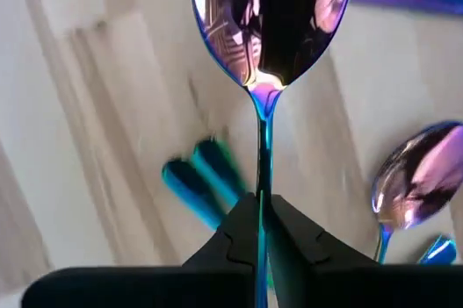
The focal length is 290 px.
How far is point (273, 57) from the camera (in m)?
0.088
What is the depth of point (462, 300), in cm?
3.5
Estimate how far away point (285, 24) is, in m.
0.086
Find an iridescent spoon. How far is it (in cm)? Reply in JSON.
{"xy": [423, 174], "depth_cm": 15.6}
